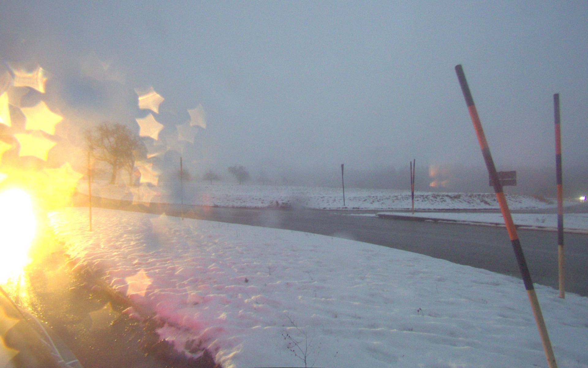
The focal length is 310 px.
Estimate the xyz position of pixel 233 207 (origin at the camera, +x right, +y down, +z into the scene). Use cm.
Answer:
(-385, 164, 2113)

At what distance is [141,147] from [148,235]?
128ft

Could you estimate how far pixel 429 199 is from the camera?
81.3 ft

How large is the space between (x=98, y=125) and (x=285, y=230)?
44.0 m

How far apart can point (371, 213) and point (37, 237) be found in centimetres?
1419

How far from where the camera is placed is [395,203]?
75.5 feet

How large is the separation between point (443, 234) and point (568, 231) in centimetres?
425

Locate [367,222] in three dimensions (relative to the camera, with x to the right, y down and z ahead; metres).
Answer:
(2.94, 1.47, 11.59)

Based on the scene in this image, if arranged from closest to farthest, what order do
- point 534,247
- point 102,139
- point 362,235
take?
1. point 534,247
2. point 362,235
3. point 102,139

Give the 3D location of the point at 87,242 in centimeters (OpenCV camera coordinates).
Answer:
(-479, 137, 726)

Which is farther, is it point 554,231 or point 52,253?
point 554,231

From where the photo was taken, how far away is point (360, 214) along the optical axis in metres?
16.1

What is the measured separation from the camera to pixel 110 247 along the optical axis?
7481mm

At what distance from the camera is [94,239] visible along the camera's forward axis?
7571 millimetres

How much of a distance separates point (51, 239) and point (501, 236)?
12579 millimetres

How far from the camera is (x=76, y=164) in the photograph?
138 ft

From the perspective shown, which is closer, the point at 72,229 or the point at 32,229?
the point at 72,229

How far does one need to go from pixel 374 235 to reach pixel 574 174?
18.5 ft

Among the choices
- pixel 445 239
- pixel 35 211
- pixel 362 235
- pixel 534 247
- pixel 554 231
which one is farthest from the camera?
pixel 35 211

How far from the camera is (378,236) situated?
8643 mm

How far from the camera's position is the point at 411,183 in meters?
13.1

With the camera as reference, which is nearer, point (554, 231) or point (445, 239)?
point (445, 239)

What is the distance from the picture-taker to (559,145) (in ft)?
11.2
